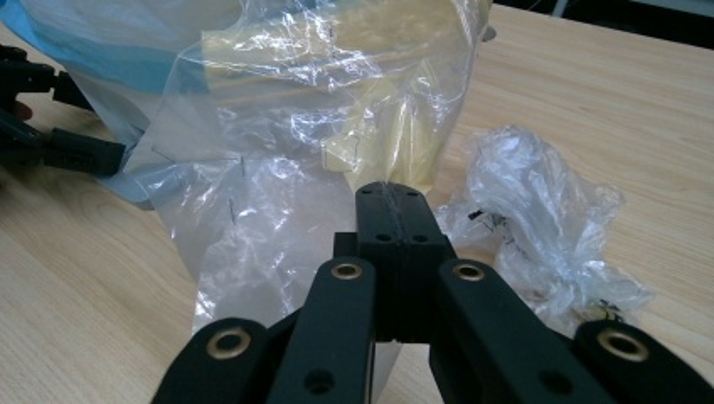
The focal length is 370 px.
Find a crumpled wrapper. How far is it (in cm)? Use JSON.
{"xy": [539, 219], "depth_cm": 17.6}
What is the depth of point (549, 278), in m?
0.17
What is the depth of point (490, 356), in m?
0.05
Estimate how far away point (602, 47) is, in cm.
38.2
